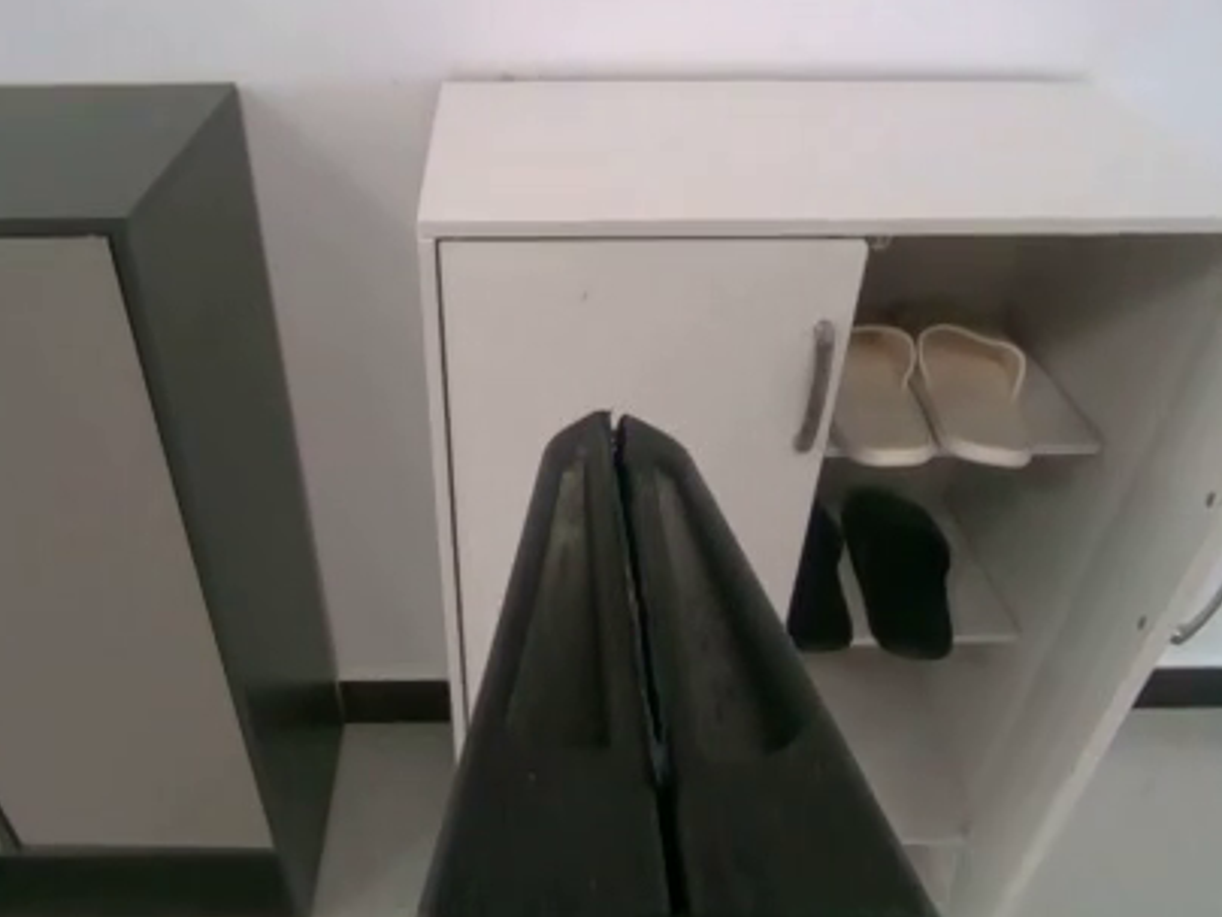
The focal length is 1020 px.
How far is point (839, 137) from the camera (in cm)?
68.0
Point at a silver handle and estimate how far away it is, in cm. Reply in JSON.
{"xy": [824, 328], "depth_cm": 60.0}
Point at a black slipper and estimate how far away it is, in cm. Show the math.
Pixel: (896, 549)
Opposite edges: (861, 585), (951, 559)
Span in pixels = √((951 - 861)² + (585 - 559)²) = 94 px
Real span ≈ 8.5 cm
Distance = focal length · real span / span in pixels = 1020 · 8.5 / 94 = 92.2 cm
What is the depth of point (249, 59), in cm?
78.0
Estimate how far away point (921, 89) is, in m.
0.79
